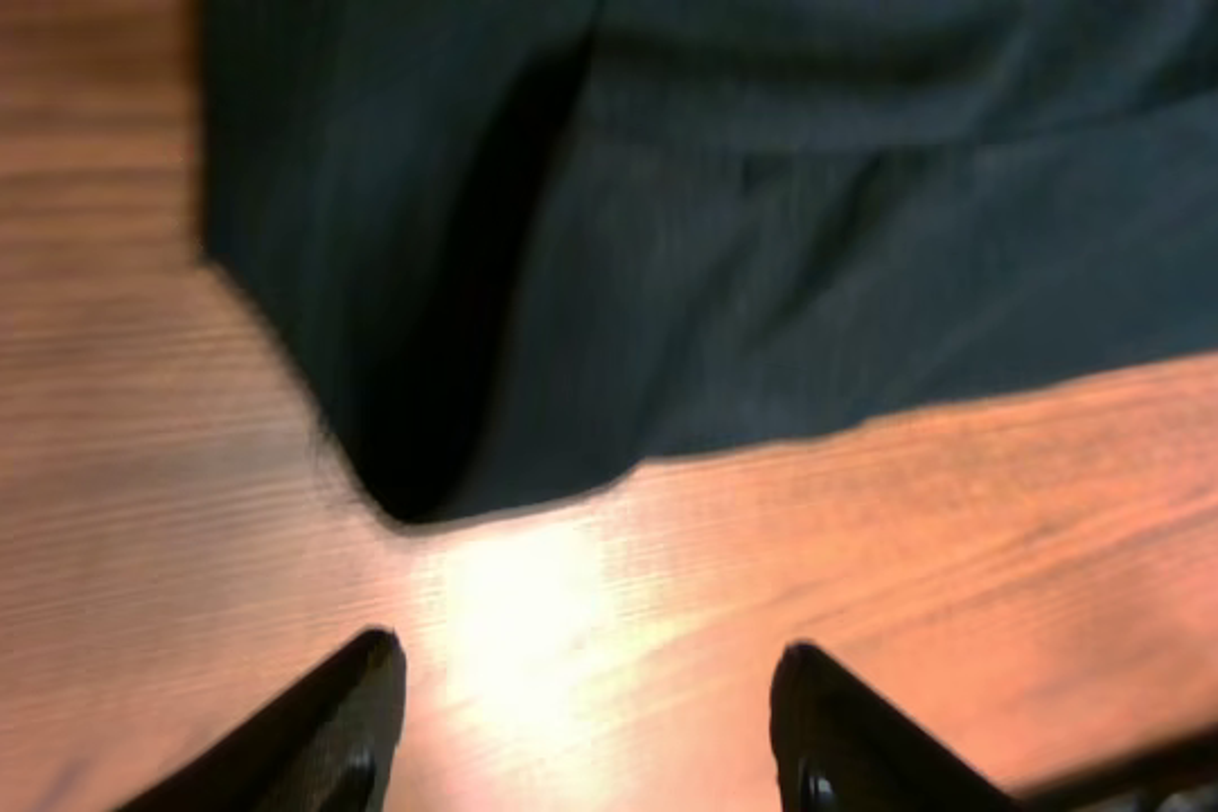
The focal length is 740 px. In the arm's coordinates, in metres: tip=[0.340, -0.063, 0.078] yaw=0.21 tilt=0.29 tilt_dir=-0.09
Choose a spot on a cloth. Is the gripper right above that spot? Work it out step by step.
Cloth: pixel (619, 233)
Spot straight below the gripper: (484, 366)
Offset right in the picture ≈ 0.032 m
Offset up in the picture ≈ 0.028 m
Picture right, in the arm's axes = (cos(yaw), sin(yaw)) = (cos(0.21), sin(0.21)) = (0.978, 0.208)
Picture up, in the arm's axes = (-sin(yaw), cos(yaw)) = (-0.208, 0.978)
Move = offset right × picture right + offset up × picture up = 0.032 × (0.978, 0.208) + 0.028 × (-0.208, 0.978) = (0.025, 0.034) m
Goal = tip + move = (0.340, -0.063) + (0.025, 0.034) = (0.365, -0.029) m
Length of the move = √(0.025² + 0.034²) = 0.042 m
Lined up (within 0.02 m)? 0.042 ≥ 0.02, so no
